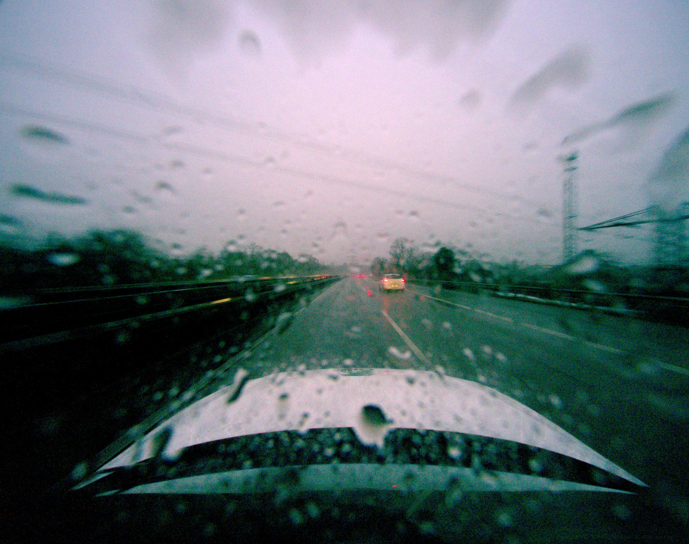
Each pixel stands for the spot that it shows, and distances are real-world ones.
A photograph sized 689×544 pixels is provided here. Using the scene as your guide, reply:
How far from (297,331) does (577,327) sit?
7.46m

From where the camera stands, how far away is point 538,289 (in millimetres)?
13093

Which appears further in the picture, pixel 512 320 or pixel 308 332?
pixel 512 320

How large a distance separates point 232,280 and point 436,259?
31.4 m

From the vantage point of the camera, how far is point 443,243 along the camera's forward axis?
3626cm

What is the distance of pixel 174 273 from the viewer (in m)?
31.1

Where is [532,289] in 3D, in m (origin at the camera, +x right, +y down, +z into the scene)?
(9.73, 1.01, 13.68)

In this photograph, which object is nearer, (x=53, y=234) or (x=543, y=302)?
(x=543, y=302)

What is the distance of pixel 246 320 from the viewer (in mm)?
7938

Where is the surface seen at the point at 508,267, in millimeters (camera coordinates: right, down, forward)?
(21979, -467, 35519)

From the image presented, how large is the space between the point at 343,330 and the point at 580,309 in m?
9.81

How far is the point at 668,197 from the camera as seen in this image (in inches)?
1177

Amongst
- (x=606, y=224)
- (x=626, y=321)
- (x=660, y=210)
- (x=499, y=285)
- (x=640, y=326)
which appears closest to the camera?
(x=640, y=326)

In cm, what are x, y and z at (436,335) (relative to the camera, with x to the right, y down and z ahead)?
(214, 156, 630)

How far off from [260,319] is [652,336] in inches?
402

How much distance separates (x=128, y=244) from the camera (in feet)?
81.2

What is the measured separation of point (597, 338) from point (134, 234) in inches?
1312

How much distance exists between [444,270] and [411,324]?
3064 centimetres

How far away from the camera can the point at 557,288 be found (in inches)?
471

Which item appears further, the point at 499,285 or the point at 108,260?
the point at 108,260

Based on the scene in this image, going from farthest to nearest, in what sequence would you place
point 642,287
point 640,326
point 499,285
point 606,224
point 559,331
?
point 606,224, point 499,285, point 642,287, point 640,326, point 559,331

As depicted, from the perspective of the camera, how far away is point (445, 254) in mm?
35703

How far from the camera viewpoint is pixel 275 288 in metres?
15.2
